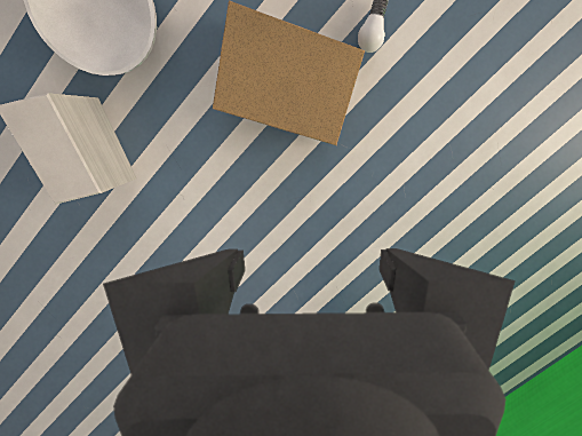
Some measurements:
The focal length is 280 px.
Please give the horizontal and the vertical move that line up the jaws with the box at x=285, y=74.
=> 1 inch to the left / 4 inches up.
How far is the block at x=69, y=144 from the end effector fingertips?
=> ~9 inches.
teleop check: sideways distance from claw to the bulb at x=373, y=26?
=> 2 inches to the right.
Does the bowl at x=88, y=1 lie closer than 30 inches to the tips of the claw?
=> Yes.
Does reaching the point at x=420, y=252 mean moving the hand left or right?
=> Right.
